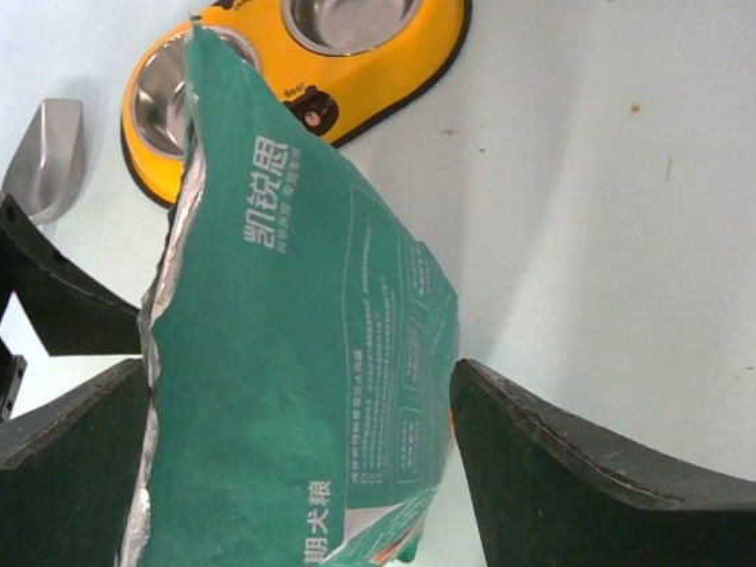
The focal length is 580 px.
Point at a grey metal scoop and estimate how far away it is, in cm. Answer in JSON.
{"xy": [43, 182], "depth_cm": 63.1}
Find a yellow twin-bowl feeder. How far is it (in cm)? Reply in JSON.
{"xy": [349, 39], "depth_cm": 56.5}
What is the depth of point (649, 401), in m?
0.440
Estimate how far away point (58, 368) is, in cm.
59.6
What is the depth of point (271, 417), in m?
0.199
